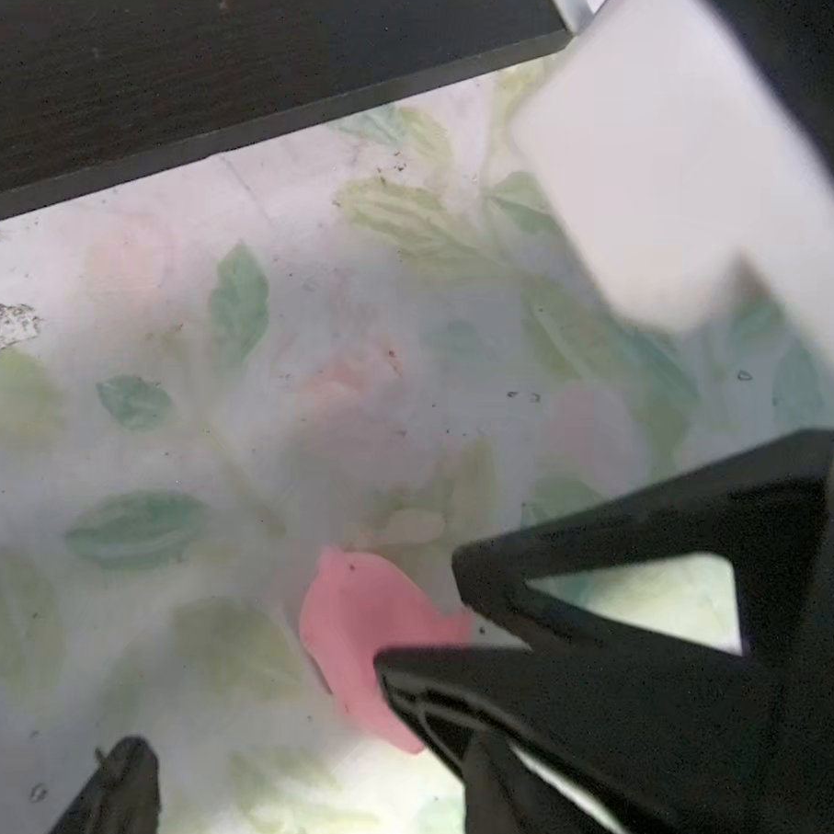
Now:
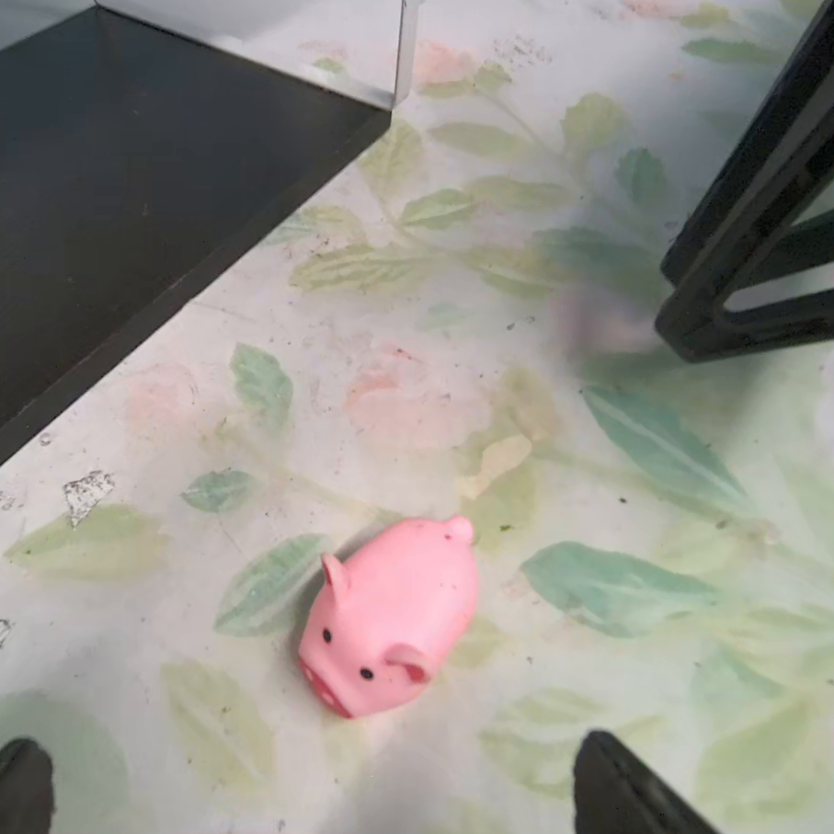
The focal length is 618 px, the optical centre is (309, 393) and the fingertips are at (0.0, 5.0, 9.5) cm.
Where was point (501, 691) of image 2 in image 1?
[269, 730]
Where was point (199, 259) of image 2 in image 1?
[250, 116]
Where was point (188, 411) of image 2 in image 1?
[150, 293]
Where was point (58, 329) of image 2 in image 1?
[56, 116]
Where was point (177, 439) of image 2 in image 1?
[123, 320]
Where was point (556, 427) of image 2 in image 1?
[477, 525]
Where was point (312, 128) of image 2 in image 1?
[474, 0]
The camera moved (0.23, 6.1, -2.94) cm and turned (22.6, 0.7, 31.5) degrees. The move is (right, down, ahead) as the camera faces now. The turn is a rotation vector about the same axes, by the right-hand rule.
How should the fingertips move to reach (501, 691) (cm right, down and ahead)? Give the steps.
In image 1: (269, 730)
Lens distortion: small
Corrected for the turn = (269, 730) rotated by (-22.6, -0.7, -31.5) degrees = (581, 1102)
Shift in y = 1102 − 691 = 411 px
Pixels from centre = 1102 − 393 = 709 px
Depth = (focal length × move down − pixels from centre × move ahead) ÷ shift = (618 × 6.1 − 709 × (-2.94)) ÷ 411 = (3769.8 − (-2084.46)) ÷ 411 = 5854.26 ÷ 411 = 14.2 cm
Right of the camera ≈ 4.4 cm
Down from the camera ≈ 6.4 cm
From the fingertips = (right, down, depth) − fingertips = (4.4, 6.4, 14.2) − (0.0, 5.0, 9.5) = (4.4, 1.4, 4.7) cm
Between the fingers? no
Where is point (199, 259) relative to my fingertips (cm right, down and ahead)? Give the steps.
In image 1: (250, 116)
Lens distortion: small
Corrected for the turn = (250, 116) rotated by (-22.6, -0.7, -31.5) degrees = (184, 432)
Shift in y = 432 − 259 = 173 px
Pixels from centre = 432 − 393 = 39 px
Depth = (focal length × move down − pixels from centre × move ahead) ÷ shift = (618 × 6.1 − 39 × (-2.94)) ÷ 173 = (3769.8 − (-114.66)) ÷ 173 = 3884.46 ÷ 173 = 22.5 cm
Right of the camera ≈ -4.0 cm
Down from the camera ≈ -4.5 cm
From the fingertips = (right, down, depth) − fingertips = (-4.0, -4.5, 22.5) − (0.0, 5.0, 9.5) = (-4.0, -9.5, 13.0) cm
Between the fingers? no
